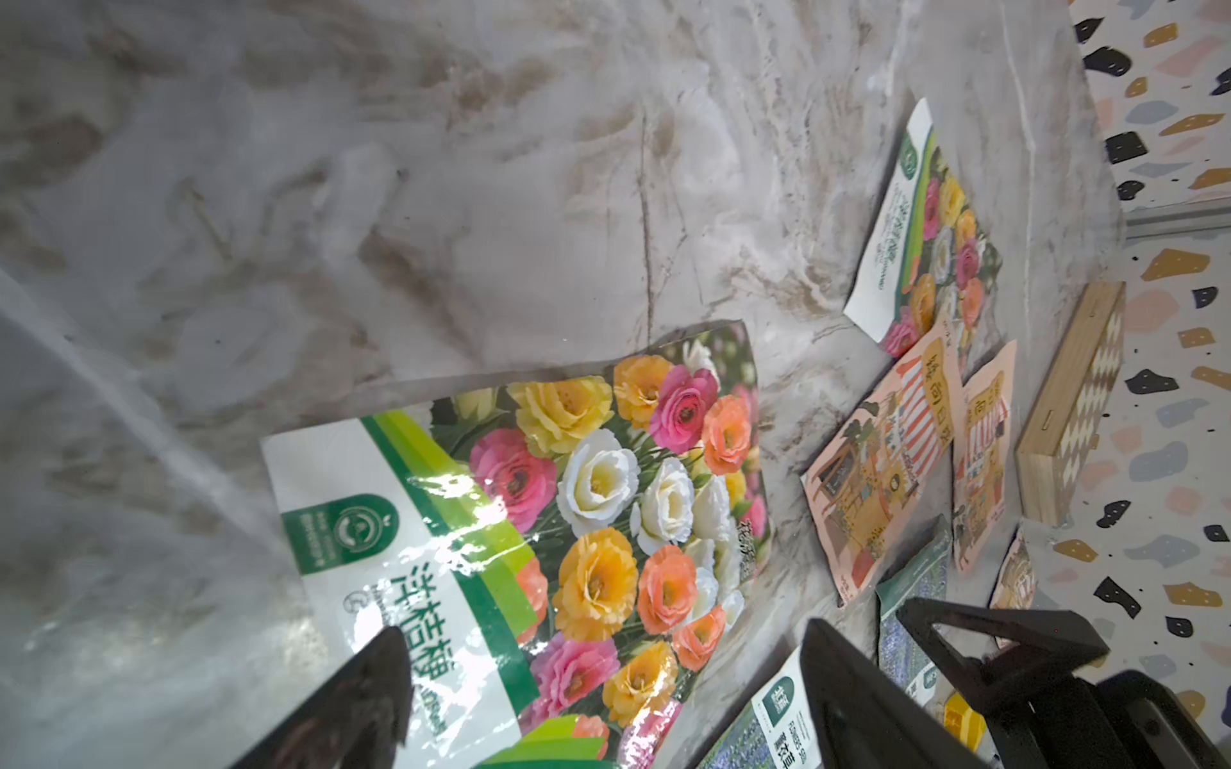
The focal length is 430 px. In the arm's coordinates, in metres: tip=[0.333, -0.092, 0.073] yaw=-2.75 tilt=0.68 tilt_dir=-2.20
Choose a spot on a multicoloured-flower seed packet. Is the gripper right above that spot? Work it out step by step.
Multicoloured-flower seed packet: at (536, 521)
Where the gripper would land: (511, 547)
Gap right in the image ~ 0.009 m
Gap up in the image ~ 0.006 m
Image right, in the arm's axes = (cos(yaw), sin(yaw)) = (cos(-2.75), sin(-2.75)) = (-0.924, -0.382)
Image up, in the arm's axes = (-sin(yaw), cos(yaw)) = (0.382, -0.924)
Move = gap right * image right + gap up * image up = 0.009 * (-0.924, -0.382) + 0.006 * (0.382, -0.924) = (-0.006, -0.009) m
Goal = tip + move = (0.333, -0.092) + (-0.006, -0.009) = (0.327, -0.101) m
Length of the move = sqrt((-0.006)**2 + (-0.009)**2) = 0.011 m
Lined up (within 0.02 m)? 0.011 < 0.02, so yes
